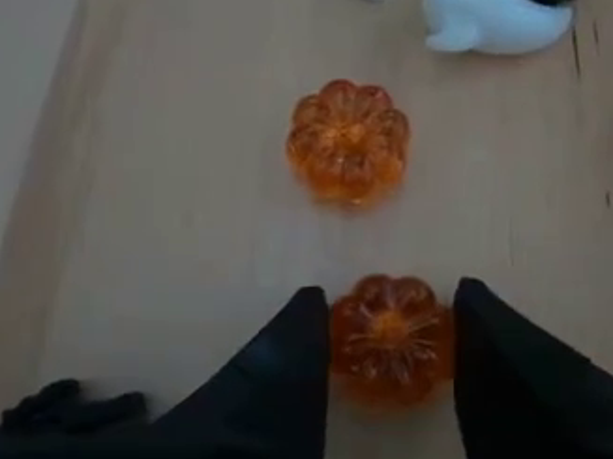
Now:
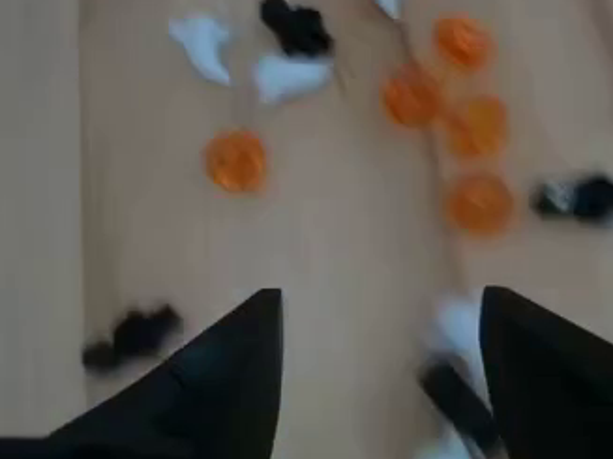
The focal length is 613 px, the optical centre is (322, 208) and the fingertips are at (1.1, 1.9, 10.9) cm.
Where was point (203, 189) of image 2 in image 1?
[269, 172]
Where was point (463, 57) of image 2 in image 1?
out of view
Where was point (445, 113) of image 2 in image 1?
out of view
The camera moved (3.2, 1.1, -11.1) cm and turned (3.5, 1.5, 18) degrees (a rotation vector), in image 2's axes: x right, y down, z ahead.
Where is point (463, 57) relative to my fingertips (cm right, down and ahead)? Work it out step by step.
In image 1: out of view, so can't triangulate
Depth by eye: about 23.6 cm
Right of the camera = (x - centre x) * depth / focal length = (463 - 322) * 23.6 / 613 = 5.4 cm
Down from the camera = (y - centre y) * depth / focal length = (57 - 208) * 23.6 / 613 = -5.8 cm
From the fingertips = (right, down, depth) - fingertips = (5.4, -5.8, 23.6) - (1.1, 1.9, 10.9) = (4.3, -7.7, 12.7) cm
Between the fingers? no
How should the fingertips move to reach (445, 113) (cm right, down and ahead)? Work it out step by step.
In image 1: out of view, so can't triangulate
Depth by eye: about 23.0 cm
Right of the camera = (x - centre x) * depth / focal length = (445 - 322) * 23.0 / 613 = 4.6 cm
Down from the camera = (y - centre y) * depth / focal length = (113 - 208) * 23.0 / 613 = -3.6 cm
From the fingertips = (right, down, depth) - fingertips = (4.6, -3.6, 23.0) - (1.1, 1.9, 10.9) = (3.5, -5.5, 12.1) cm
Between the fingers? no
